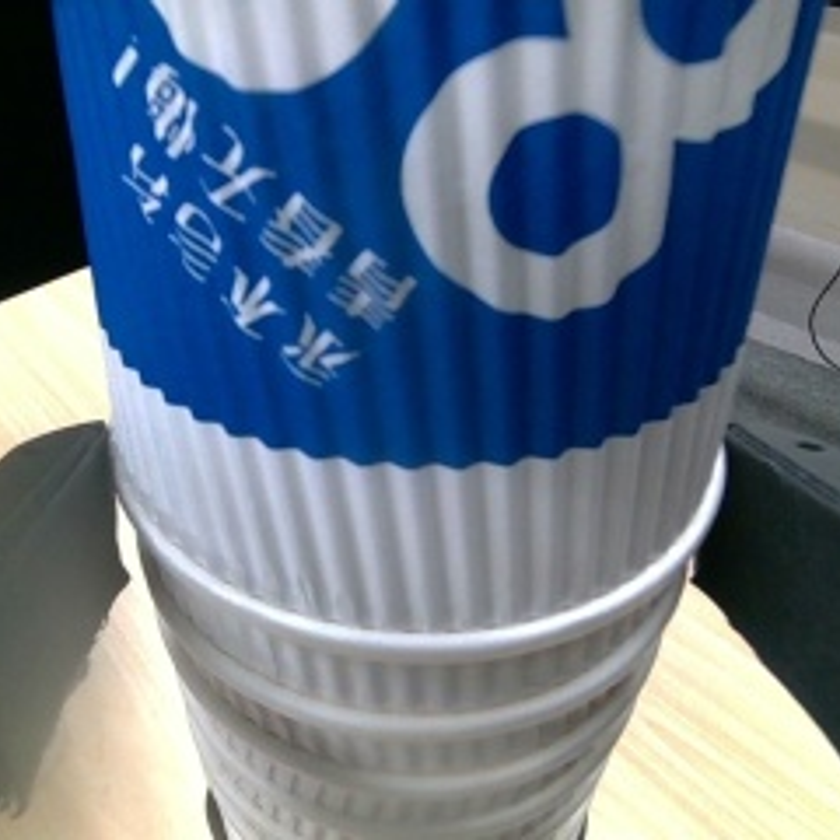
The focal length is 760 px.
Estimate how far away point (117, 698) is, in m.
0.341
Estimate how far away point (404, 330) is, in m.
0.048
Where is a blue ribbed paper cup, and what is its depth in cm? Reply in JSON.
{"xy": [428, 197], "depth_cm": 4.4}
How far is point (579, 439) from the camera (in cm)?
5.4
